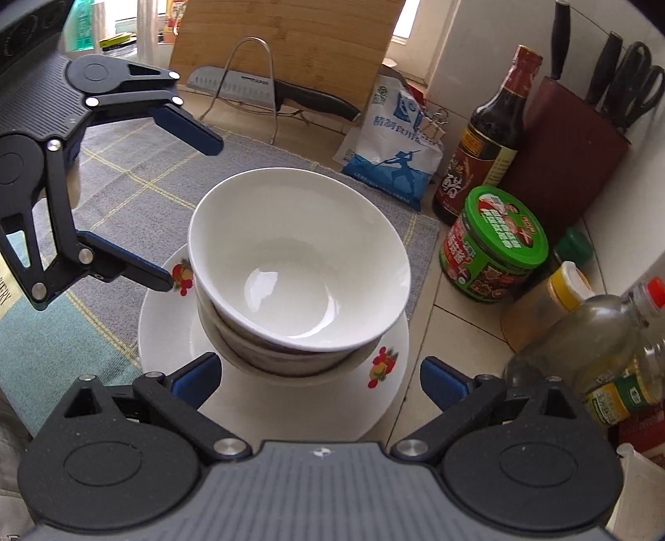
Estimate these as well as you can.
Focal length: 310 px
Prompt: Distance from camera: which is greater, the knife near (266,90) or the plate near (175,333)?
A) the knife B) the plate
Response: A) the knife

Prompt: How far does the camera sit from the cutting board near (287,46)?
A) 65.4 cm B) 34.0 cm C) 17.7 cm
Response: B) 34.0 cm

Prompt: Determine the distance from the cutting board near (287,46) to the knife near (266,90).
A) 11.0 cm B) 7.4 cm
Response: B) 7.4 cm

